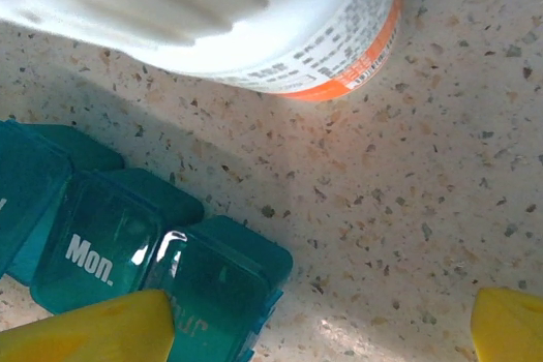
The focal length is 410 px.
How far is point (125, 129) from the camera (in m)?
0.12
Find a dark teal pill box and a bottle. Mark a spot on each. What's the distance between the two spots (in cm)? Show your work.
Dark teal pill box: at (114, 216), depth ≈ 9.9 cm
Bottle: at (275, 0), depth ≈ 3.9 cm
Difference across the image ≈ 5.4 cm
Depth difference = 9.9 - 3.9 = 6.0 cm
Distance = sqrt(difference across the image^2 + depth difference^2) = sqrt(5.4^2 + 6.0^2) = 8.1 cm
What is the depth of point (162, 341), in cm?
8.9
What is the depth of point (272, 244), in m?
0.11
